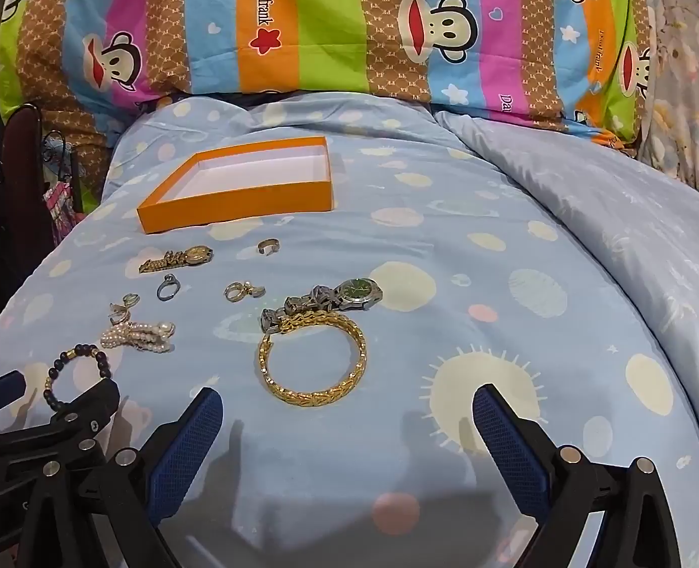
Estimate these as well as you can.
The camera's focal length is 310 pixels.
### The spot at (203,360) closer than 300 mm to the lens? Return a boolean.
True

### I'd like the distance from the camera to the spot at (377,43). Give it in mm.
524 mm.

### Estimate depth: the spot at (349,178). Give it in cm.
37.0 cm.

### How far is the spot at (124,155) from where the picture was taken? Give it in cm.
55.3 cm.

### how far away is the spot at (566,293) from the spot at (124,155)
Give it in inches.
33.5 in.

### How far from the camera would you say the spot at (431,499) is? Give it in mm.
101 mm.

